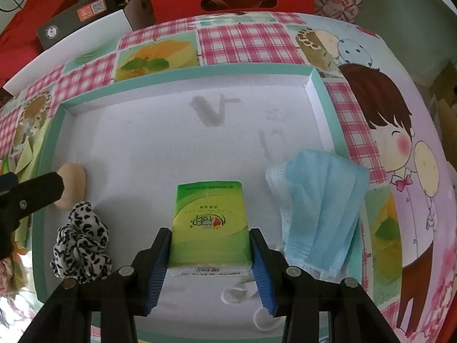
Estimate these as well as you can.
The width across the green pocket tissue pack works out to 4.3 cm.
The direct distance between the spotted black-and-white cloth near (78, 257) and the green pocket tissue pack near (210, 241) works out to 11.0 cm.
